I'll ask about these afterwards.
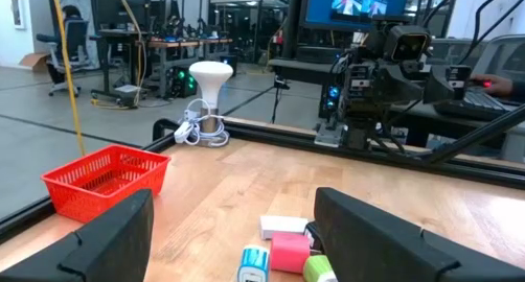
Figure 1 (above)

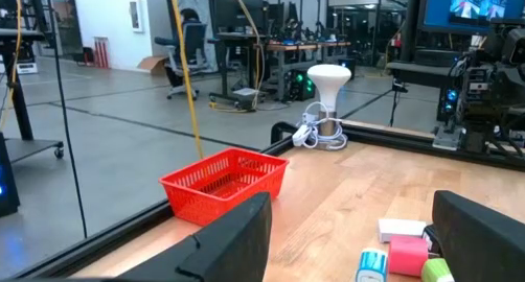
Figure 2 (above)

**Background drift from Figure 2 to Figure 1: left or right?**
left

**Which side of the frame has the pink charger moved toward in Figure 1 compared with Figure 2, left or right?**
left

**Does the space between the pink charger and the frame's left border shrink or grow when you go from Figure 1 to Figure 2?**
grow

